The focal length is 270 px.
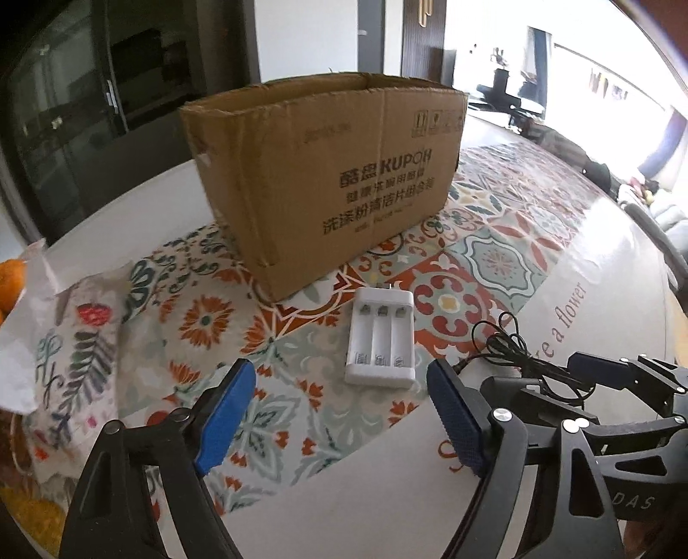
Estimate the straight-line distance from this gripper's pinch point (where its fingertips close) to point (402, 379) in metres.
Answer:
0.054

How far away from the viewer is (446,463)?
0.447ft

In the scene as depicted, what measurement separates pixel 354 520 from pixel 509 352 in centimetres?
16.0

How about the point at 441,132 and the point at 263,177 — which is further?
the point at 441,132

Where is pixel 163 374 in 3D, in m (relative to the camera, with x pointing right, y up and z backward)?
(-0.145, -0.067, -0.173)

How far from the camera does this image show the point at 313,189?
0.513ft

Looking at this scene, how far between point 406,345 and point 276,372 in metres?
0.096

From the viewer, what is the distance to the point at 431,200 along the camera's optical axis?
0.855ft

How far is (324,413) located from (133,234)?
14.29 inches

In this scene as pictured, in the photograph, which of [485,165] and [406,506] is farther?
[485,165]

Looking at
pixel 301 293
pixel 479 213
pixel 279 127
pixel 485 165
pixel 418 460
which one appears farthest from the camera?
pixel 485 165

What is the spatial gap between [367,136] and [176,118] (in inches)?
21.53

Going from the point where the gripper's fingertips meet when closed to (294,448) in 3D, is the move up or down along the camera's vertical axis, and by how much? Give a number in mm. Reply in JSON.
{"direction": "down", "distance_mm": 65}

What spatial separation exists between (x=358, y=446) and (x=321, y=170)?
6.84 inches

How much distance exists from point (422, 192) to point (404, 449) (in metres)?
0.224

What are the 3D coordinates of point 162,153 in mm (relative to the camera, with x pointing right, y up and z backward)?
(-398, 309, -428)

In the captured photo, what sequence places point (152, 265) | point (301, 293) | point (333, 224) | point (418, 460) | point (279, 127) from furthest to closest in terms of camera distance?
1. point (152, 265)
2. point (301, 293)
3. point (333, 224)
4. point (418, 460)
5. point (279, 127)

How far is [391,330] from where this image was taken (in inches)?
7.55

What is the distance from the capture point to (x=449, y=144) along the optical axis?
0.213m

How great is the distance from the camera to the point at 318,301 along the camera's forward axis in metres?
0.217

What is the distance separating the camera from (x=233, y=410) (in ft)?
0.285

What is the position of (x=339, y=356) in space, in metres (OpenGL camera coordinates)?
(-0.002, -0.046, -0.187)

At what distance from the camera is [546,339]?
18.7 cm

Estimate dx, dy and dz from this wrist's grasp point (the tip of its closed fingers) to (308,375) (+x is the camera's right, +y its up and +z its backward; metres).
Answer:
(-0.023, -0.024, -0.048)

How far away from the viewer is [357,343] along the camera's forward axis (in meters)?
0.186

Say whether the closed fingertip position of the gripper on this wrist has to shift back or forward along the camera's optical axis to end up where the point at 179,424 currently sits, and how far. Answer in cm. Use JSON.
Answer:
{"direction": "back", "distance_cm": 6.6}

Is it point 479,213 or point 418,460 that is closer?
point 418,460
